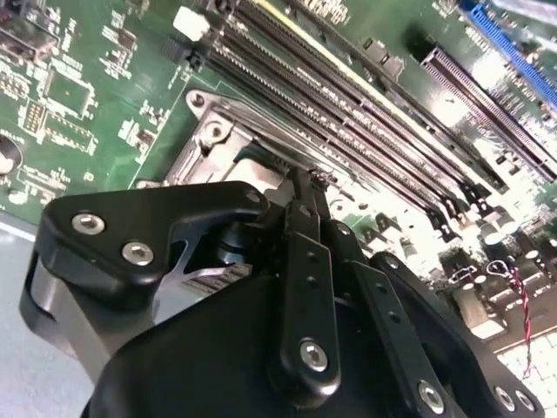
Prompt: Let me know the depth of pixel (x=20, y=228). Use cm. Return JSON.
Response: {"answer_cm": 18.6}

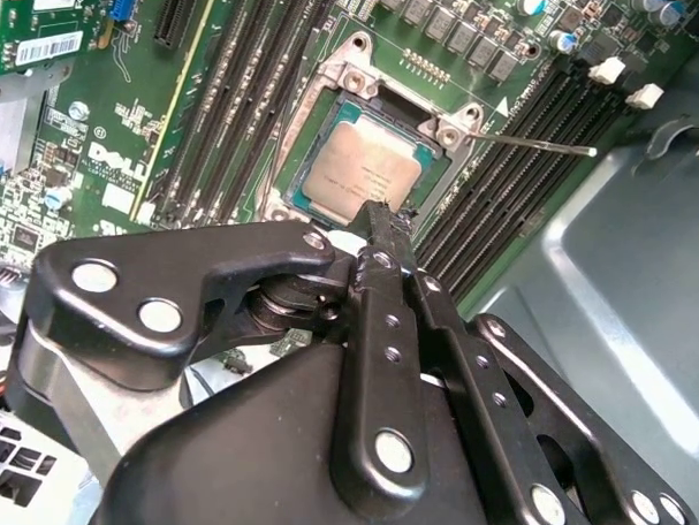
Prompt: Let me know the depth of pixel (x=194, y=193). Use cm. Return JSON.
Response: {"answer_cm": 21.0}

